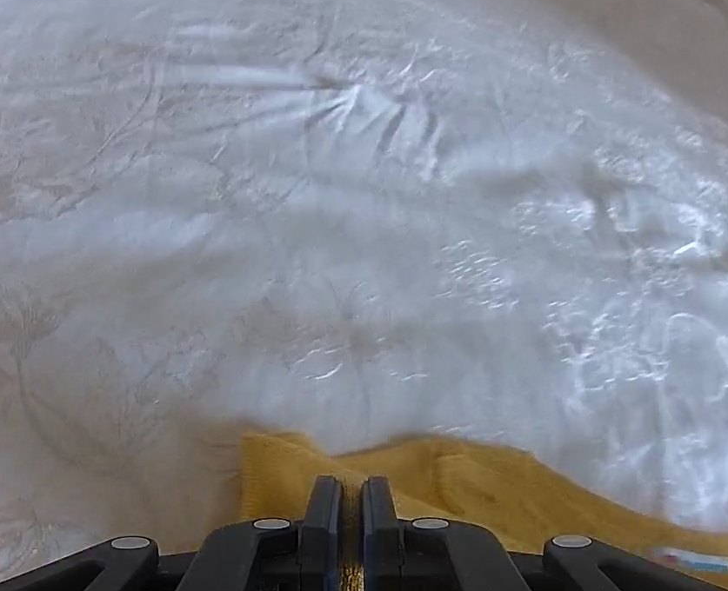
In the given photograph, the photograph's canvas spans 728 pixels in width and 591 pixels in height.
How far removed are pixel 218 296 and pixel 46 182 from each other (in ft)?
0.348

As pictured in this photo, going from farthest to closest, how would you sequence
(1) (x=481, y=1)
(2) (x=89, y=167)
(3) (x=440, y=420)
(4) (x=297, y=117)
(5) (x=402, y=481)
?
(1) (x=481, y=1) > (4) (x=297, y=117) > (2) (x=89, y=167) > (3) (x=440, y=420) > (5) (x=402, y=481)

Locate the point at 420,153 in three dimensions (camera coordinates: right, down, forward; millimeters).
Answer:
(37, -92, 410)

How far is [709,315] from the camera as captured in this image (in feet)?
1.360

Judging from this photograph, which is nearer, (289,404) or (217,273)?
(289,404)

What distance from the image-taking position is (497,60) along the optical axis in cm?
60.9

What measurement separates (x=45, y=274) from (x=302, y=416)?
0.390 ft

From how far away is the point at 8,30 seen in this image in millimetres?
360

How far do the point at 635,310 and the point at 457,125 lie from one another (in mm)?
187

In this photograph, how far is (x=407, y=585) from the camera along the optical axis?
0.316 ft

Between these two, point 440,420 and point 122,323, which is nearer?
point 122,323

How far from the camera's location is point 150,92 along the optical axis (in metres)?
0.351

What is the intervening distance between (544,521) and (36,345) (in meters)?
0.210

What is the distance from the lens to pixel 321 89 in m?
0.417

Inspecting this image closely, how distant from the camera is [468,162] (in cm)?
42.9

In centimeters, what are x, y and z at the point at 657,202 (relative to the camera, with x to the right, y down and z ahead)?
(25.4, -8.4, 51.7)

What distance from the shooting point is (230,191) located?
31.3 cm

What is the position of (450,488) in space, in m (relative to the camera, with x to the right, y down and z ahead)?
(0.033, 0.073, 0.235)

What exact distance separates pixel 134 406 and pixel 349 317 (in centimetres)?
10.5

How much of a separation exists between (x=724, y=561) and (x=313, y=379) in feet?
0.738

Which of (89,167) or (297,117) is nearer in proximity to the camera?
(89,167)

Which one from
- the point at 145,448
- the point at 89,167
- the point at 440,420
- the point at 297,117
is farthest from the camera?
the point at 297,117

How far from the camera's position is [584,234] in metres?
0.422
